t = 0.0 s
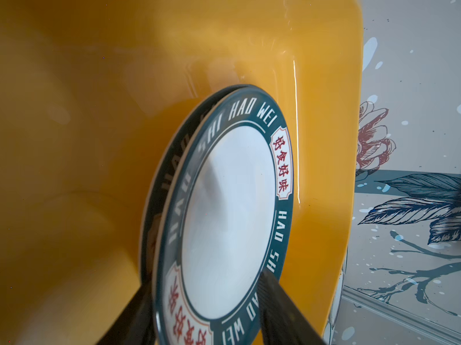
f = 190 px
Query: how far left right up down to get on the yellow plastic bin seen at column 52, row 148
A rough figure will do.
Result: left 6 cm, then up 6 cm
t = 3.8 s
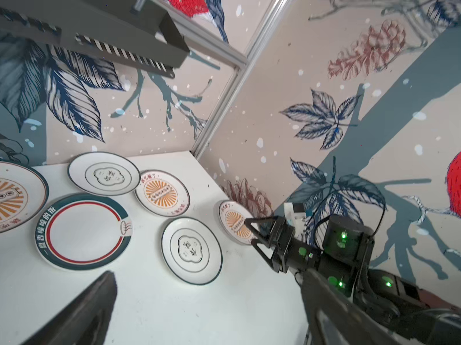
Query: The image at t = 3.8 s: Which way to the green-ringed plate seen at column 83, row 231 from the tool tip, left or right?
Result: left
